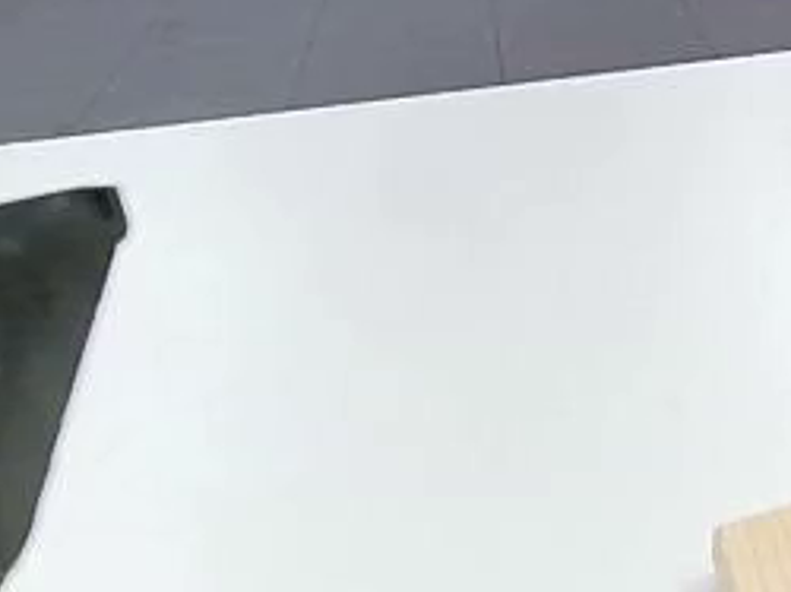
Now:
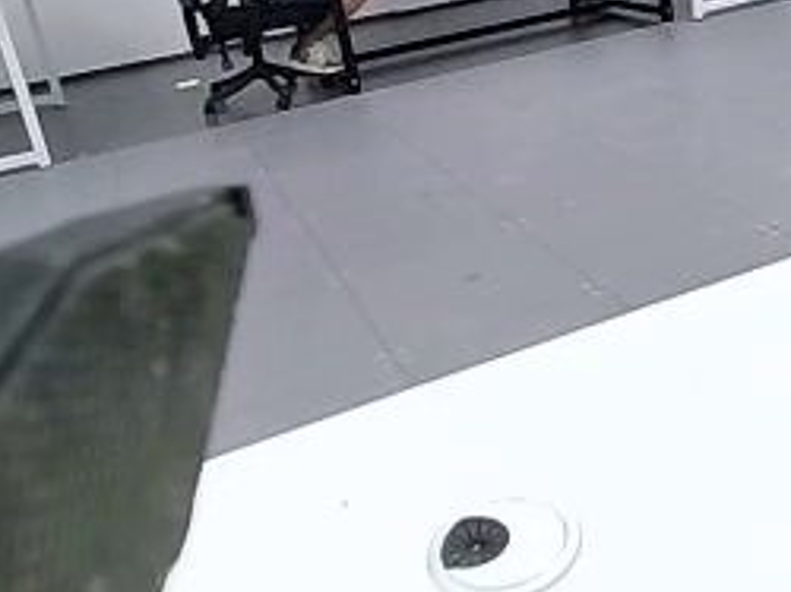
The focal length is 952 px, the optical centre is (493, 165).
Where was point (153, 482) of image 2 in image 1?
on the gripper
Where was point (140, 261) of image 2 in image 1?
on the gripper
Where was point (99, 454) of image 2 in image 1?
on the gripper
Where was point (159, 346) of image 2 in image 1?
on the gripper
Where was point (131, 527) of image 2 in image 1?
on the gripper
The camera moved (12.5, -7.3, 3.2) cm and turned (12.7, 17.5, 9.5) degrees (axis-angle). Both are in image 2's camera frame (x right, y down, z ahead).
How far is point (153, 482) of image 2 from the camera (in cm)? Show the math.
In image 1: it moves with the camera, so can't triangulate
Depth: about 7.8 cm
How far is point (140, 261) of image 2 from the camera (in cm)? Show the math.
In image 1: it moves with the camera, so can't triangulate
Depth: about 7.6 cm
